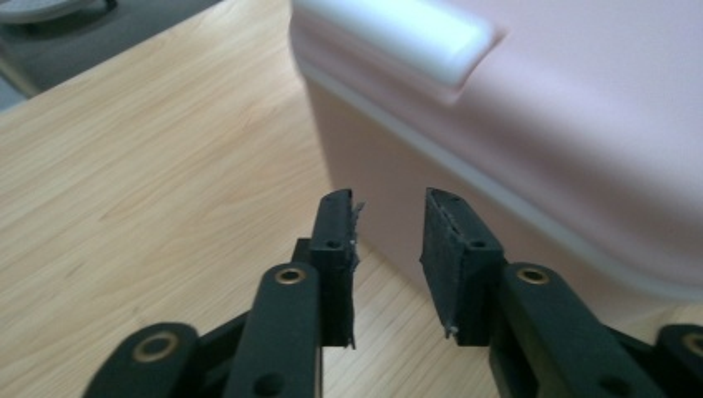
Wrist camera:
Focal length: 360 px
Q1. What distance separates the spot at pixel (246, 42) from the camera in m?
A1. It's 0.36 metres away.

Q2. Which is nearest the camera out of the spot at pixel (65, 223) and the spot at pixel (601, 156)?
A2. The spot at pixel (601, 156), I think.

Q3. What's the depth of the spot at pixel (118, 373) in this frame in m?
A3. About 0.05 metres.

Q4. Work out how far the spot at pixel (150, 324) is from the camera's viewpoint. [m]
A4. It's about 0.21 metres away.

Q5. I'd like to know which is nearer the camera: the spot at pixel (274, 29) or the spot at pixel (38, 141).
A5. That would be the spot at pixel (38, 141).

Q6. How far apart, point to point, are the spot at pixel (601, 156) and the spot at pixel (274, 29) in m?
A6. The distance is about 0.36 metres.

